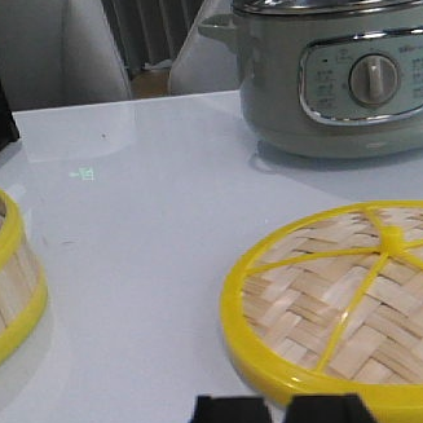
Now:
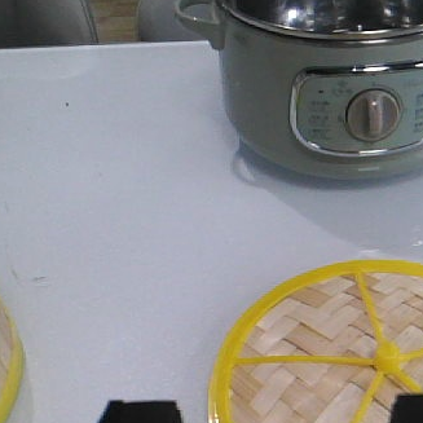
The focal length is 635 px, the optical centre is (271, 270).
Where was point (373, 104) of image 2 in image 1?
[372, 68]
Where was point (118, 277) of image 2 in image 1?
[140, 238]
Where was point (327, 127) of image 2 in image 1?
[333, 95]
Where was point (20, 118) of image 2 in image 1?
[60, 147]
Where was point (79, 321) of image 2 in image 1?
[102, 268]
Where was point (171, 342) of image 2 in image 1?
[188, 277]
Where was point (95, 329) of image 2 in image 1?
[116, 273]
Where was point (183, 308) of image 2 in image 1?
[200, 255]
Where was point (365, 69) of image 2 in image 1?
[364, 36]
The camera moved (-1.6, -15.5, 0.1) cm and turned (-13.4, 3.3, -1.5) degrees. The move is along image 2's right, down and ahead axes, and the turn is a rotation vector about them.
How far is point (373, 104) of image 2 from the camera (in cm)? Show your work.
Match in image 1: (372, 68)
Lens distortion: small
Corrected for the turn = (372, 68) rotated by (13.4, -3.3, 1.5) degrees = (352, -107)
Disparity in y = -107 - 104 = -211 px
Pixels from centre = -107 - 270 = -377 px
Depth = (focal length * move down - pixels from centre * move ahead) / disparity = (635 * (-15.5) - (-377) * 0.1) / (-211) = (-9842.5 - (-37.7)) / (-211) = -9804.8 / (-211) = 46.5 cm
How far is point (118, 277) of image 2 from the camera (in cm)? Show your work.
Match in image 1: (140, 238)
Lens distortion: small
Corrected for the turn = (140, 238) rotated by (13.4, -3.3, 1.5) degrees = (98, 79)
Disparity in y = 79 - 277 = -198 px
Pixels from centre = 79 - 270 = -191 px
Depth = (focal length * move down - pixels from centre * move ahead) / disparity = (635 * (-15.5) - (-191) * 0.1) / (-198) = (-9842.5 - (-19.1)) / (-198) = -9823.4 / (-198) = 49.6 cm
